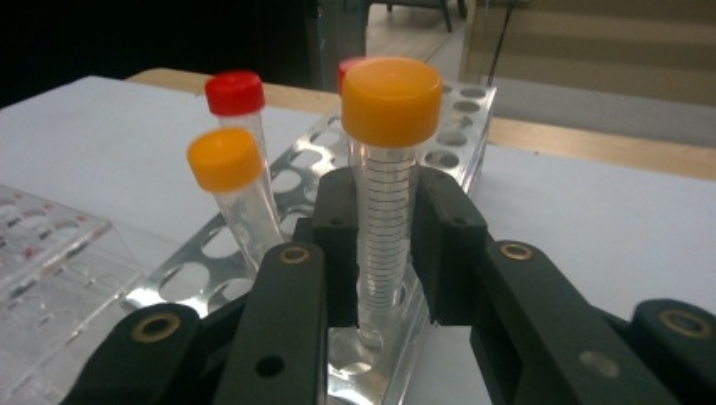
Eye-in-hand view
Counting pixel rows from the top of the image, which of the orange-capped tube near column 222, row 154 or the red cap near column 235, row 90 has the higher row index?
[a] the orange-capped tube
[b] the red cap
[a]
If the image is revealed gradually from the bottom up, which of the orange-capped tube or the red cap near column 235, row 90 appears last?
[a] the orange-capped tube
[b] the red cap
[b]
